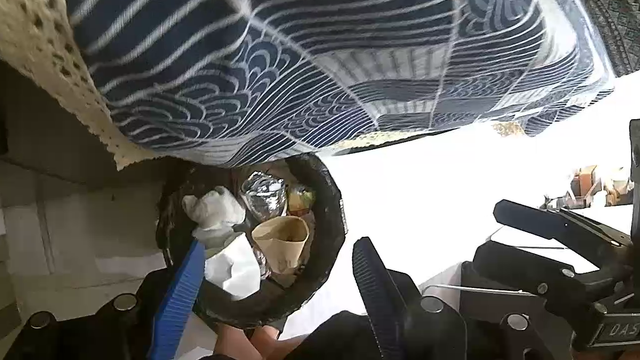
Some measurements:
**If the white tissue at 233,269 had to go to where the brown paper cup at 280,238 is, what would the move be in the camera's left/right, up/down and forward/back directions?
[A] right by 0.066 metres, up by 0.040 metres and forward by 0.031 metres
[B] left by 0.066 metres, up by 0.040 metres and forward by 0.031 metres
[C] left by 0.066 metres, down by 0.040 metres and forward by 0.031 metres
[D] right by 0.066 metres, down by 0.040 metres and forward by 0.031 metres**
[A]

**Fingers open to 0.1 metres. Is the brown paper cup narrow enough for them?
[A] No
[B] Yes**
[B]

